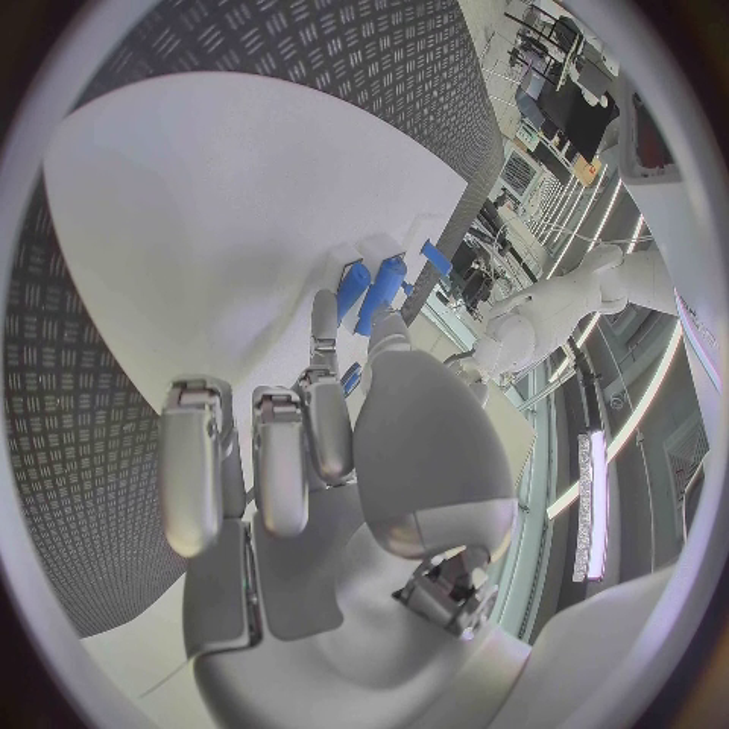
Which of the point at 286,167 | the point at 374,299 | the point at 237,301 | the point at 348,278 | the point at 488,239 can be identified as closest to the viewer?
the point at 286,167

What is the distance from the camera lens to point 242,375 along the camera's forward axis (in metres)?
0.118

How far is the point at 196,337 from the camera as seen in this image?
0.073 meters

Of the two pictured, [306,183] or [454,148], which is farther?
[454,148]

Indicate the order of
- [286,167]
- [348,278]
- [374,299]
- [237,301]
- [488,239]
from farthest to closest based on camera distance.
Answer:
[488,239] → [374,299] → [348,278] → [237,301] → [286,167]

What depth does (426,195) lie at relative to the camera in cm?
16.2

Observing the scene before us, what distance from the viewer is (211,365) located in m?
0.090

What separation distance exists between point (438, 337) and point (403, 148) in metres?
1.276

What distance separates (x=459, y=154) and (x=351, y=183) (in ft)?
0.557

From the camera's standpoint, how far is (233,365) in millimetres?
105

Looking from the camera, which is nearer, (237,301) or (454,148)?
(237,301)

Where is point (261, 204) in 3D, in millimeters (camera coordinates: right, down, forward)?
(-36, -49, 64)

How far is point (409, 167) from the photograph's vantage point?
4.62 inches

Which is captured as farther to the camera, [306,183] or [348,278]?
[348,278]

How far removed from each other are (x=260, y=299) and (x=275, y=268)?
0.050 ft

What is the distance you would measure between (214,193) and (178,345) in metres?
0.052

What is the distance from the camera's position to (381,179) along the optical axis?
10.6 centimetres

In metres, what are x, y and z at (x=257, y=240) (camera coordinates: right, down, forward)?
(-0.041, -0.041, 0.073)

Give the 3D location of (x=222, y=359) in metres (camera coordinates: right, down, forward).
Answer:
(-0.071, -0.002, 0.095)

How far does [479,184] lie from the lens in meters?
0.300

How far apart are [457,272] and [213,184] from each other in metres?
1.932

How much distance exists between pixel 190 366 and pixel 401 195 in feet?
0.532

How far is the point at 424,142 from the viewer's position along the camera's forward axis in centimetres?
11.0
